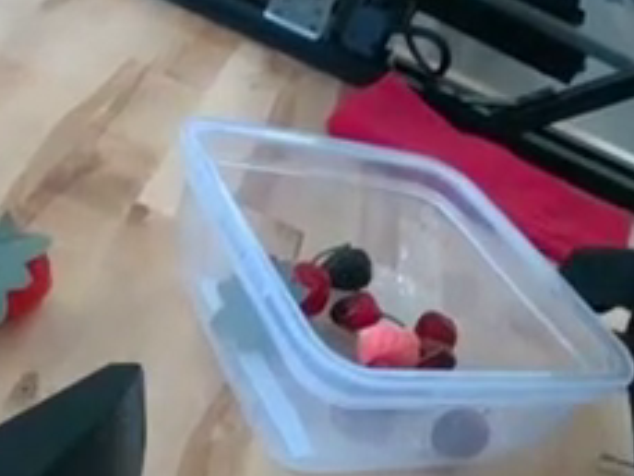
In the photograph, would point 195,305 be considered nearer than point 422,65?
Yes

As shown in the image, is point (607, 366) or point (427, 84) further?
point (427, 84)

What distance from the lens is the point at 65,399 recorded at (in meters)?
0.09

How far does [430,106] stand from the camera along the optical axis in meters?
0.77

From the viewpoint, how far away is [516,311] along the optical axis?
0.44 meters

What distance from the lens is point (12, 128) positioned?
1.514 feet

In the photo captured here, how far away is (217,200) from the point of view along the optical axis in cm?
35.0

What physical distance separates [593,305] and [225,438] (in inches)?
7.32

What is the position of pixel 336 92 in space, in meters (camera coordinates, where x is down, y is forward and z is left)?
(-0.116, 0.716, -0.015)

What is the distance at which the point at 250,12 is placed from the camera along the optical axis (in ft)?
2.46

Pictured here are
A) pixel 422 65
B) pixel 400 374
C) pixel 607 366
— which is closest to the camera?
pixel 400 374

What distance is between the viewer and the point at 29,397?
31.7 centimetres

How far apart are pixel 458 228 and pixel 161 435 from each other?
22.1 cm

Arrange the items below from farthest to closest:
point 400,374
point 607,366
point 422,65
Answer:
point 422,65 → point 607,366 → point 400,374

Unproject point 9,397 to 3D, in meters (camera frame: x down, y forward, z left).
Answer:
(0.056, 0.312, 0.108)

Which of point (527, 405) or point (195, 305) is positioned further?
point (195, 305)

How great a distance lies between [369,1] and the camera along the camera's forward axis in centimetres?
73.9

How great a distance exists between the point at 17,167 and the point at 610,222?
47.6 centimetres

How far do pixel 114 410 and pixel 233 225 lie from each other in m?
0.25

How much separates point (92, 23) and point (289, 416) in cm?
40.0

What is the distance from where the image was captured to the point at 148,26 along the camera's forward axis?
670 millimetres

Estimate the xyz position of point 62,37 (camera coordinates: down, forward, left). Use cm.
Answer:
(-13.2, 58.9, 16.8)

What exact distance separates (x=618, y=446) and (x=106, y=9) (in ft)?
1.52
